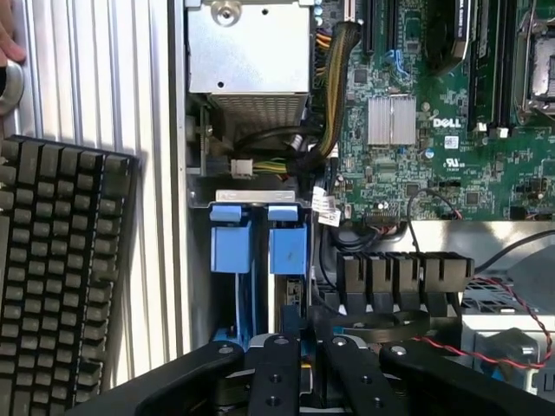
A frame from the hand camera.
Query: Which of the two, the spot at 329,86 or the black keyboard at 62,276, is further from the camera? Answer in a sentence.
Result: My answer is the black keyboard at 62,276.
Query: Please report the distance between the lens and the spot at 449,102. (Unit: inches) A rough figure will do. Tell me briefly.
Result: About 13 in from the camera.
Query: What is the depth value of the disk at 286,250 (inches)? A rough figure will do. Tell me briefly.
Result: About 8 in.
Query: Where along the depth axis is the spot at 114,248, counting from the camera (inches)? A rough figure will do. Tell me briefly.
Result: Approximately 13 in.
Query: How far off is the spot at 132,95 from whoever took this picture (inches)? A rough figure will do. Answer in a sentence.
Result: The camera is 14 in from the spot at 132,95.
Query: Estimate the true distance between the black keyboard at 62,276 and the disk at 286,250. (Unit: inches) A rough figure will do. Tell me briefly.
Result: Roughly 10 in.
